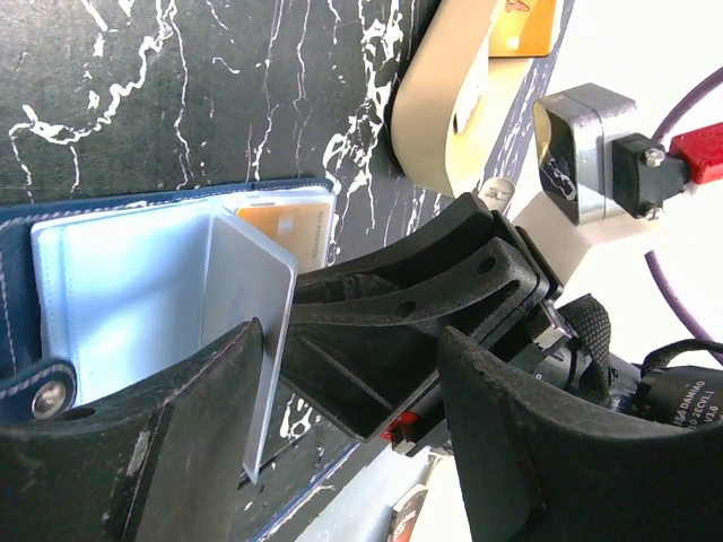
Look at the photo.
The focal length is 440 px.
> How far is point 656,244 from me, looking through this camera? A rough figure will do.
15 centimetres
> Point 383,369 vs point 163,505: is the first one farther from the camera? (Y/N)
Y
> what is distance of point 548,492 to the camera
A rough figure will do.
6 centimetres
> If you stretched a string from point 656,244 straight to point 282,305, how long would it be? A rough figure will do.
13 centimetres
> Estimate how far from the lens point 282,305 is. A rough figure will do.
14 centimetres
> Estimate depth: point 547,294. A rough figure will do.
16 centimetres
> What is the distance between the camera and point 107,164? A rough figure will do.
14 centimetres
